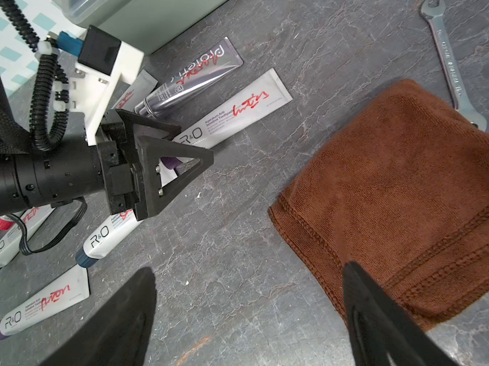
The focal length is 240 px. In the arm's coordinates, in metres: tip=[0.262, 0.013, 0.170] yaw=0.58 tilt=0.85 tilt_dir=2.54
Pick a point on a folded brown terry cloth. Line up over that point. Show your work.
Folded brown terry cloth: at (421, 203)
Spot straight below the gripper: (310, 258)
Gap right in the image ≈ 0.093 m
Gap up in the image ≈ 0.043 m
Image right, in the arm's axes = (cos(yaw), sin(yaw)) = (cos(0.58), sin(0.58)) = (0.836, 0.548)
Image up, in the arm's axes = (-sin(yaw), cos(yaw)) = (-0.548, 0.836)
Move = gap right × image right + gap up × image up = 0.093 × (0.836, 0.548) + 0.043 × (-0.548, 0.836) = (0.054, 0.087) m
Goal = tip + move = (0.262, 0.013) + (0.054, 0.087) = (0.316, 0.100) m
Distance to move = √(0.054² + 0.087²) = 0.102 m
Lined up before moving (within 0.02 m)? 0.102 ≥ 0.02, so no
